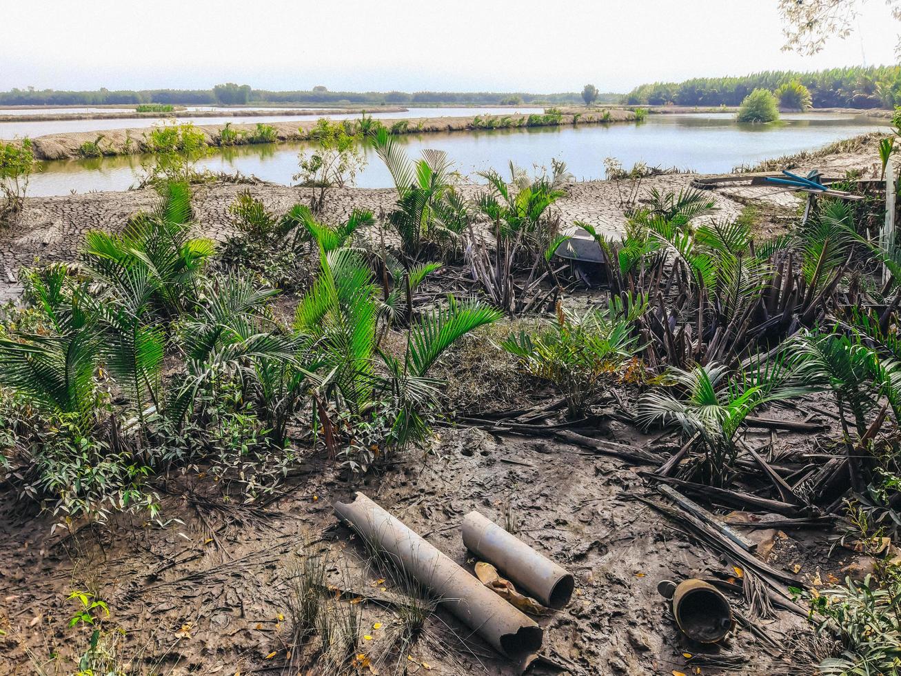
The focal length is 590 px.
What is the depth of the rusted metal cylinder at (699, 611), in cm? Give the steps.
Edge pixels: (702, 580), (702, 643)
Physical size: about 27.8 cm
Size in pixels = 643 - 580 = 63 px
Depth = focal length * physical size / size in pixels = 590 * 27.8 / 63 = 260.3 cm
